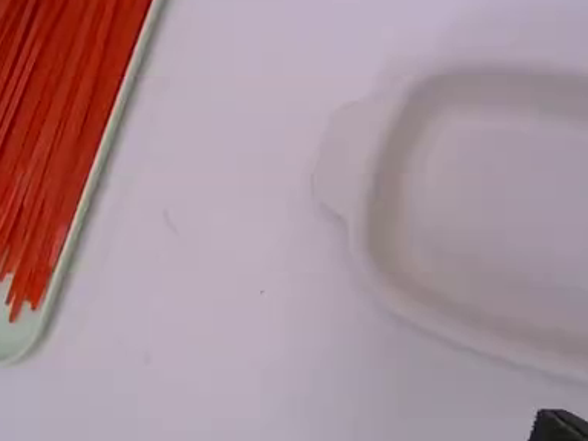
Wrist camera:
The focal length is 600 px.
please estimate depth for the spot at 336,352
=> The depth is 13.2 in.
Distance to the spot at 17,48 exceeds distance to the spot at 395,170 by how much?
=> Around 2.0 in deeper.
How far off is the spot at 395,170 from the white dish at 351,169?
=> 1.5 in
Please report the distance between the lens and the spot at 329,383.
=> Roughly 13.2 in from the viewpoint.
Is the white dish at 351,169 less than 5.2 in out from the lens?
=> No
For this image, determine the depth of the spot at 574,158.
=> It's 13.1 in away.
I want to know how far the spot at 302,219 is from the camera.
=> It's roughly 13.8 in from the lens.
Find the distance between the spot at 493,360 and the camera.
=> I'd say 12.7 in.
